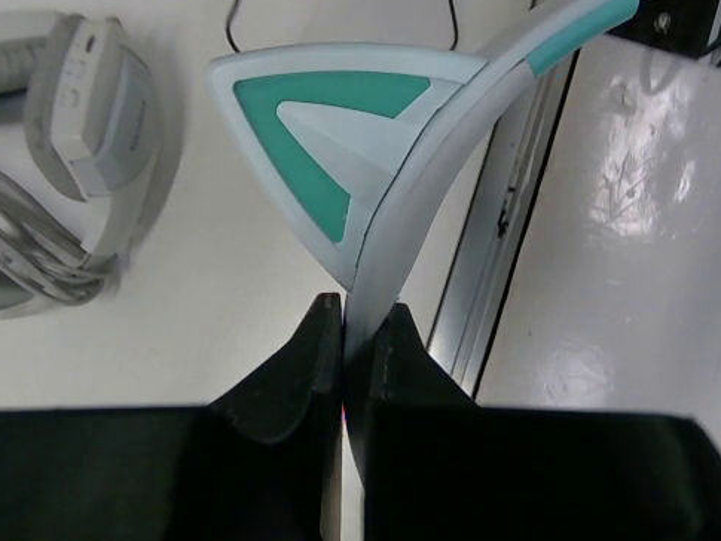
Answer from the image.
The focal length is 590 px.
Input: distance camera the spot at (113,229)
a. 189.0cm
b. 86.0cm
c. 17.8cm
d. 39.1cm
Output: d
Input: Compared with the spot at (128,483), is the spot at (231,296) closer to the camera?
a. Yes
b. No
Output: b
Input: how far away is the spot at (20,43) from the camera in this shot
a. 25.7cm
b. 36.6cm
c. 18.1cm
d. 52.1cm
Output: b
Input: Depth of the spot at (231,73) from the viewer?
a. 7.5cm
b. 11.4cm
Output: b
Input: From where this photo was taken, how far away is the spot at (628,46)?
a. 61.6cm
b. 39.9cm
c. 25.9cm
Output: b
